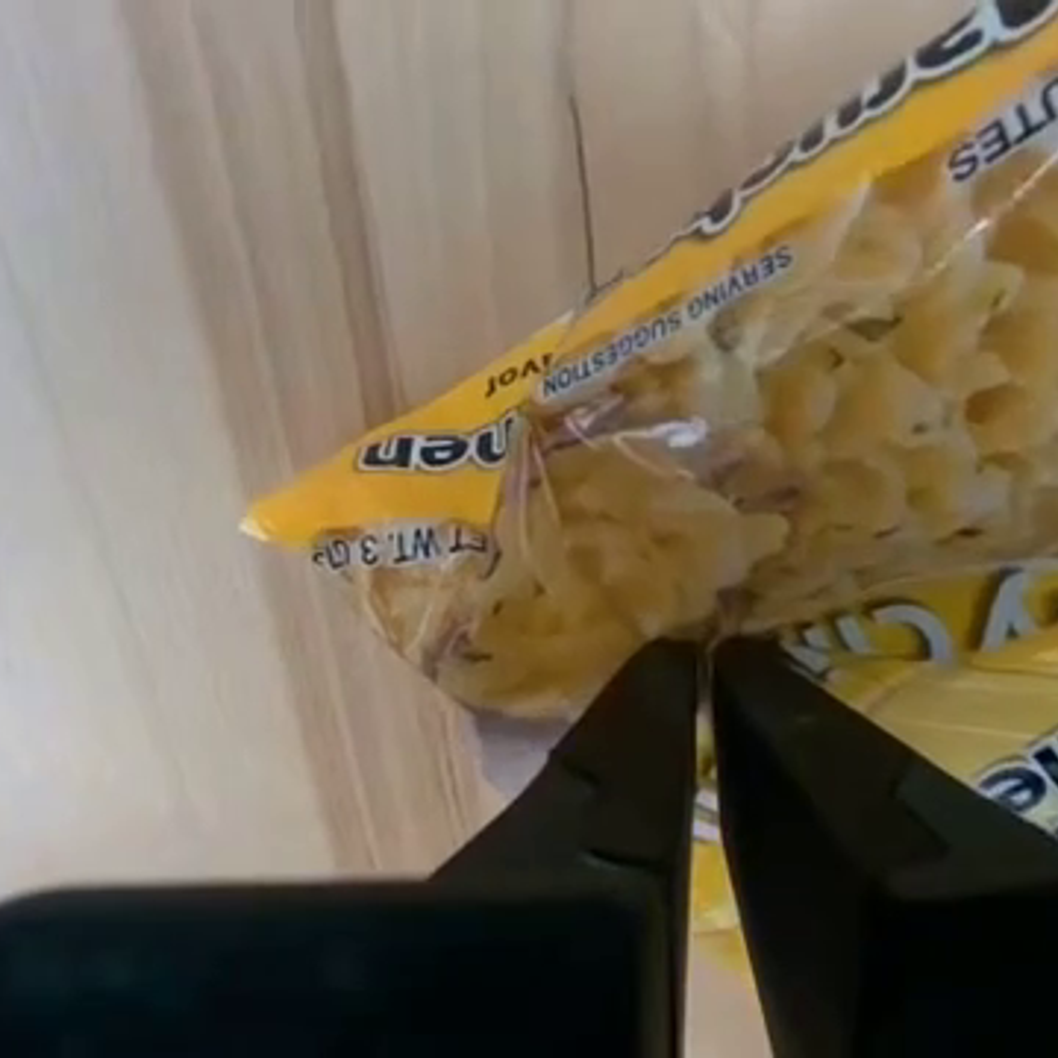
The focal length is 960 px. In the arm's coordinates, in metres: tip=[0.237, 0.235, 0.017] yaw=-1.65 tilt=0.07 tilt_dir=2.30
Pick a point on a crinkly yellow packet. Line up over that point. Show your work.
Crinkly yellow packet: at (918, 383)
Going straight down, the gripper lands at: (700, 580)
Gap right in the picture: about 0.019 m
Gap up in the picture: about 0.036 m
Picture right, in the arm's axes = (cos(yaw), sin(yaw)) = (cos(-1.65), sin(-1.65)) = (-0.079, -0.997)
Picture up, in the arm's axes = (-sin(yaw), cos(yaw)) = (0.997, -0.079)
Move = gap right * picture right + gap up * picture up = 0.019 * (-0.079, -0.997) + 0.036 * (0.997, -0.079) = (0.034, -0.022) m
New position = tip + move = (0.237, 0.235) + (0.034, -0.022) = (0.271, 0.213) m
Length of the move = sqrt(0.034^2 + (-0.022)^2) = 0.040 m
Already lined up (within 0.02 m)? 0.040 >= 0.02, so no
